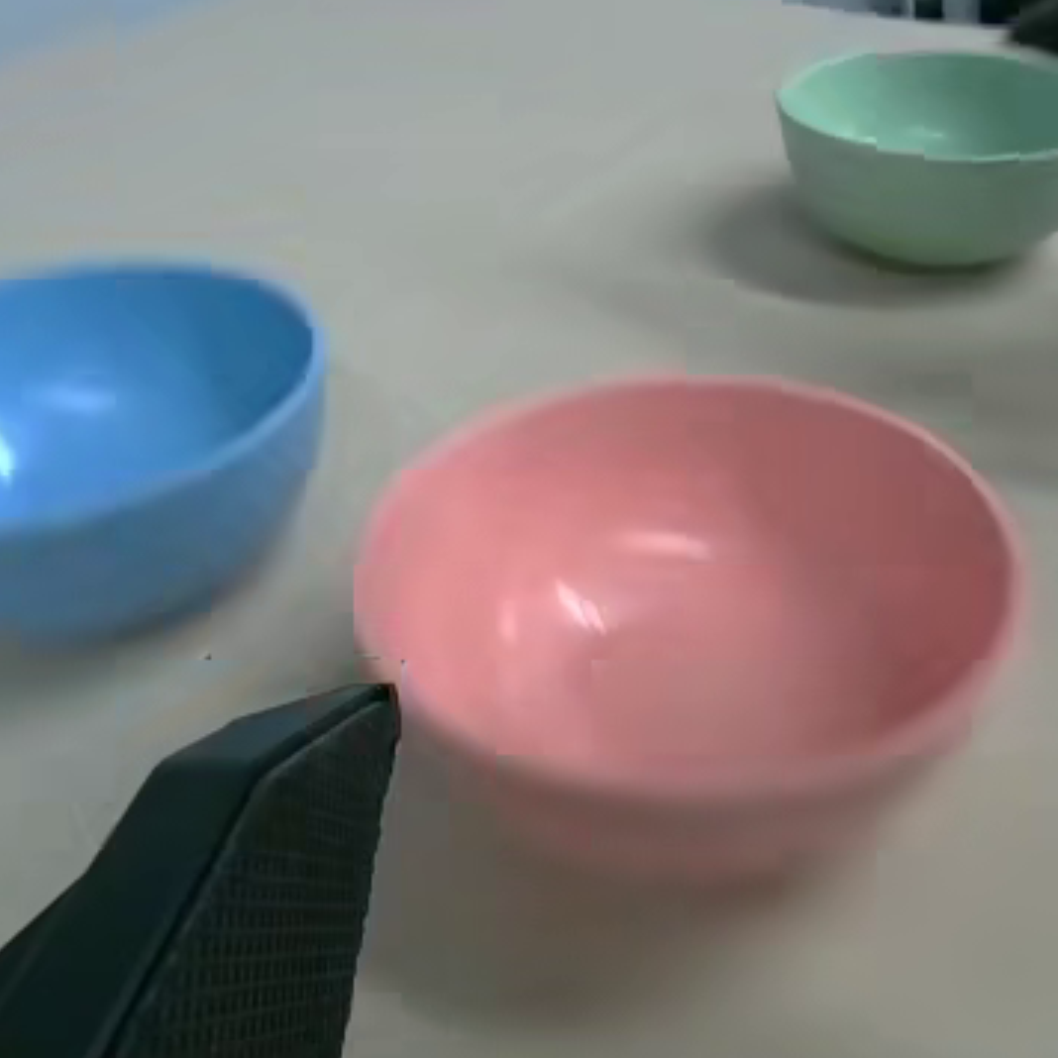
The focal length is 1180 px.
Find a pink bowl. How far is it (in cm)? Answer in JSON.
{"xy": [690, 595], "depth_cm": 28.6}
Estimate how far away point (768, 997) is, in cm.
21.1
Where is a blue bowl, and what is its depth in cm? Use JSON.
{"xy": [37, 435], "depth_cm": 33.0}
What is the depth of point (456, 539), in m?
0.280
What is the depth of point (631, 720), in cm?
26.0
